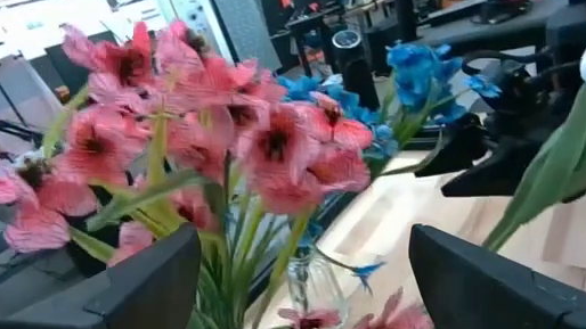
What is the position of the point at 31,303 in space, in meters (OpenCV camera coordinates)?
(-1.780, 0.944, 2.366)

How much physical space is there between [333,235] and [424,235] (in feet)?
1.739

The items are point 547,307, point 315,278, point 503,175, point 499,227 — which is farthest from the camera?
point 315,278

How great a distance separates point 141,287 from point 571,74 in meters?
0.426

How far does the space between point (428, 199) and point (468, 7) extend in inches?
28.59

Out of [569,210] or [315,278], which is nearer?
[315,278]

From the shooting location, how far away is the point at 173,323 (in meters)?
0.083

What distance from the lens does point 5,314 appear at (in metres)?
2.321

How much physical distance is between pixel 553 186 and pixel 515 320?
0.197m

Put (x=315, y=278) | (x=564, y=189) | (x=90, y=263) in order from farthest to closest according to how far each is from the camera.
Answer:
(x=90, y=263), (x=315, y=278), (x=564, y=189)

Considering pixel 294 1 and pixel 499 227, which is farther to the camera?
pixel 294 1

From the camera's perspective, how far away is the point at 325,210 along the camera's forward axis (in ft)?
2.191

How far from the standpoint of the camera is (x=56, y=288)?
2432 mm

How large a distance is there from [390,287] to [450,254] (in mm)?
427

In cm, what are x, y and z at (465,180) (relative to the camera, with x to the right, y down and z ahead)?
(16.4, 1.5, 36.0)

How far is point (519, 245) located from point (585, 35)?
256mm

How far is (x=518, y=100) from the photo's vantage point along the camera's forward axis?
36.6 cm

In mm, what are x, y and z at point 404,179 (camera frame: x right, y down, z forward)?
(209, 28, 711)

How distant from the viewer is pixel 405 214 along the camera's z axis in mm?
610

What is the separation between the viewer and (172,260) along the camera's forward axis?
81 mm

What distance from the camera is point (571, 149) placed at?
21.6cm

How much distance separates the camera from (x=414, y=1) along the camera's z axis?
106.2cm

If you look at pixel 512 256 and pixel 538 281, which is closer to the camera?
pixel 538 281
